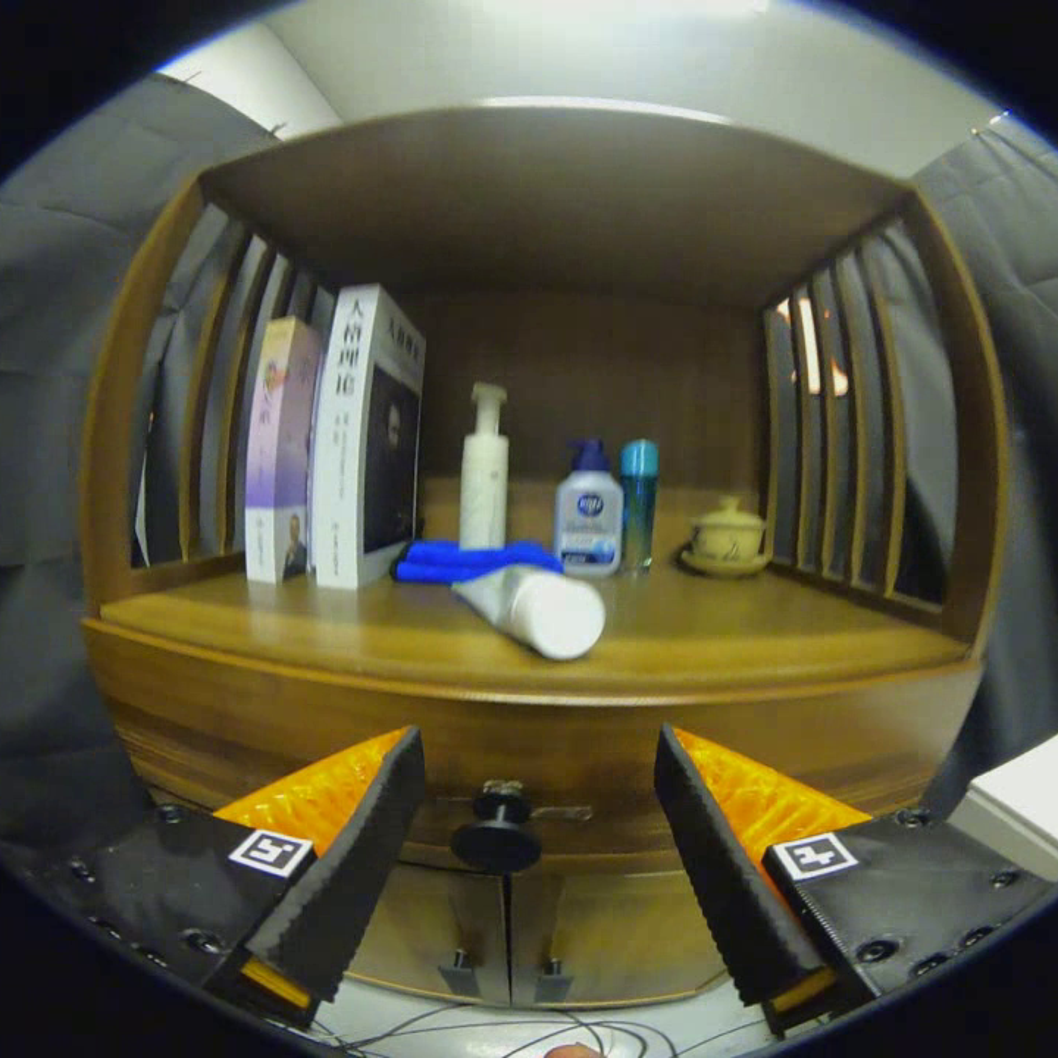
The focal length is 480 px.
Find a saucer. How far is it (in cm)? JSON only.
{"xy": [728, 567], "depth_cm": 42.9}
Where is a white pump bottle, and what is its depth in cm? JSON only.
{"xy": [484, 473], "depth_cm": 42.8}
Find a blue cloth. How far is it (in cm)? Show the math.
Position in the image: (469, 560)
Edge pixels: (397, 561), (563, 565)
Size in pixels = √((563 − 397)² + (565 − 561)²) = 166 px
Real size ≈ 13.3 cm
Distance from the camera = focal length × real size / size in pixels = 480 × 13.3 / 166 = 38.5 cm
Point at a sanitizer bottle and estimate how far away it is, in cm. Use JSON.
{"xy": [588, 512], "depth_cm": 41.9}
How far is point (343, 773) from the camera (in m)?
0.11
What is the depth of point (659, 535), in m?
0.54
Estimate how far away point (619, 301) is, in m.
0.51
